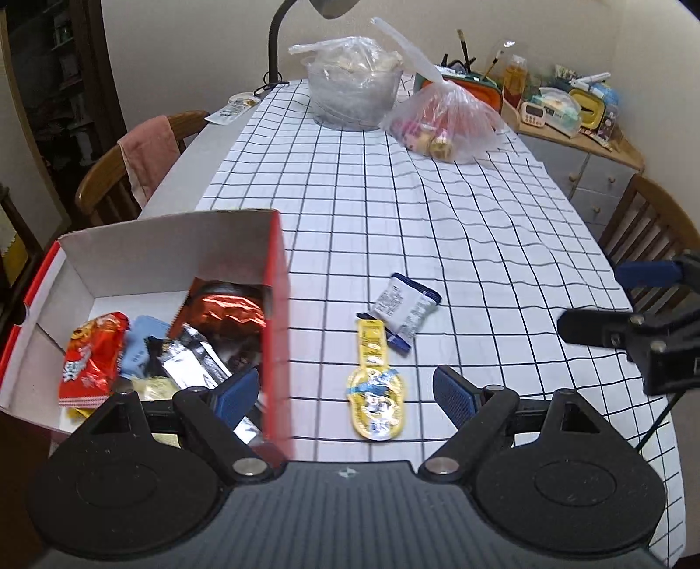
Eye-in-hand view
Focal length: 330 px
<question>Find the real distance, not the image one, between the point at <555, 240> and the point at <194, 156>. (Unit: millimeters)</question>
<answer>roughly 688 millimeters</answer>
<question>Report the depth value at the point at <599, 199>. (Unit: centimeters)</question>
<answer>roughly 83.9 centimeters</answer>
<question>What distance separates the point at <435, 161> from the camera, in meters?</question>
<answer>roughly 0.575 meters</answer>
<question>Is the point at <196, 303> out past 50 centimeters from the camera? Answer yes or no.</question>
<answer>no</answer>
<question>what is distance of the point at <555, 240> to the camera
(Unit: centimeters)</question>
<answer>roughly 44.9 centimeters</answer>
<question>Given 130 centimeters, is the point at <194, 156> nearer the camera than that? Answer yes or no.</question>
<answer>yes</answer>
